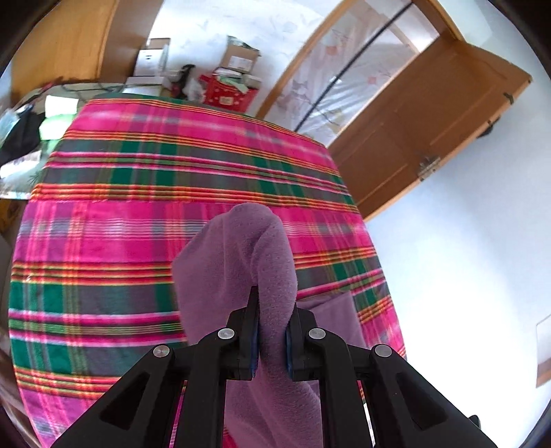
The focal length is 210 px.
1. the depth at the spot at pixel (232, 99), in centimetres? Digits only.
101.0
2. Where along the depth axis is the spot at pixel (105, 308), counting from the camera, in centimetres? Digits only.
18.7
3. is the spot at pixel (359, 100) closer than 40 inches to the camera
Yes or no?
No.
